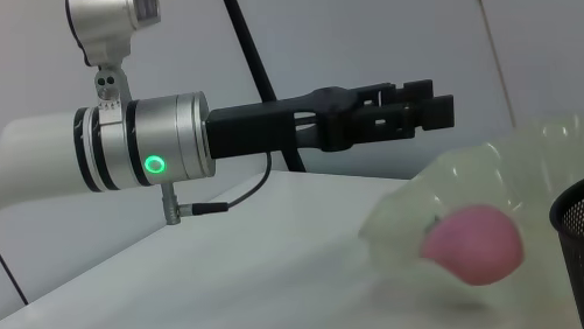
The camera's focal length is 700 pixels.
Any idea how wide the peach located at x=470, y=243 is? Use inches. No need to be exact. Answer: 2
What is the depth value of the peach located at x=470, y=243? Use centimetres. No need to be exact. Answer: 44
